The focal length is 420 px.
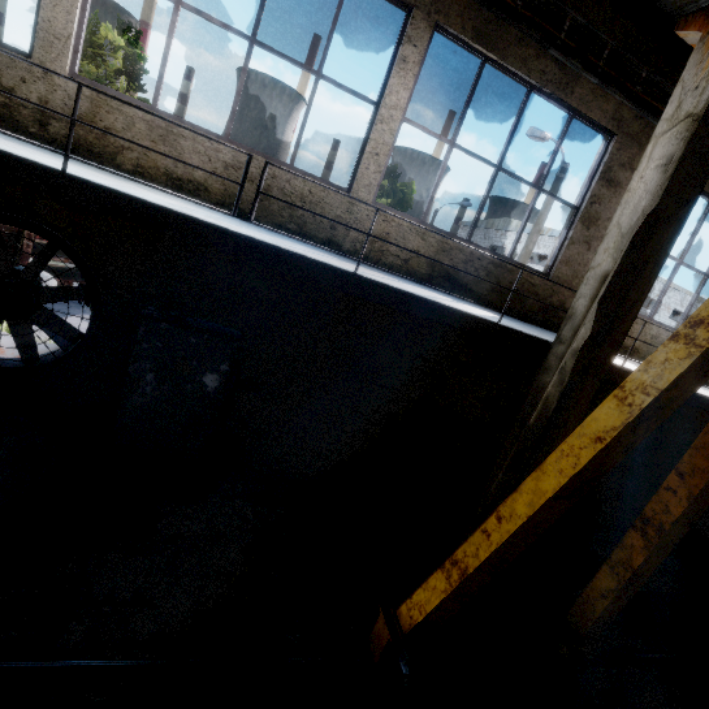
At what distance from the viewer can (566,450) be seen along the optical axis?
149 inches

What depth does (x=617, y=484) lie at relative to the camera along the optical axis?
10110 mm

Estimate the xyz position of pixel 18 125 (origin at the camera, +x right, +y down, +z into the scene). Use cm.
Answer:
(-405, -278, 507)

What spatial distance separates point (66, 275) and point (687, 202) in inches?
588

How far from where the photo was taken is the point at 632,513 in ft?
34.9

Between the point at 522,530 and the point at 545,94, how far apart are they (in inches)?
259

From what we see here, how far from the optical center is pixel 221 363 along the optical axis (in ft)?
20.2

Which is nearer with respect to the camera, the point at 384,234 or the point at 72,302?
the point at 384,234

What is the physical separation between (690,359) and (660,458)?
894cm

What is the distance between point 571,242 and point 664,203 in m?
3.56

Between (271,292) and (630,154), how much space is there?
266 inches

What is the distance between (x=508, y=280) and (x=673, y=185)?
344 cm

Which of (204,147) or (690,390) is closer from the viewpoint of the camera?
(690,390)

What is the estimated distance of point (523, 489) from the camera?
13.1ft

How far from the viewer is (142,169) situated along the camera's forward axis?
5.53m

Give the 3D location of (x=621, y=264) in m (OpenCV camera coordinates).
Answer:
(2.83, -0.96, 4.32)

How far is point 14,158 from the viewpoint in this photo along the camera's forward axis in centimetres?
320

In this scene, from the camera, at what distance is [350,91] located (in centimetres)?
585

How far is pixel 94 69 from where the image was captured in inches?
698

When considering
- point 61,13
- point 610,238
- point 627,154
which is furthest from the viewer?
point 627,154

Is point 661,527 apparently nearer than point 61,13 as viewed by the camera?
Yes

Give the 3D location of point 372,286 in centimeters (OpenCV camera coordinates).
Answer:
(19, -72, 435)

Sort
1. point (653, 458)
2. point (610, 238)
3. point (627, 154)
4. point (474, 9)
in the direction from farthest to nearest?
point (653, 458)
point (627, 154)
point (474, 9)
point (610, 238)
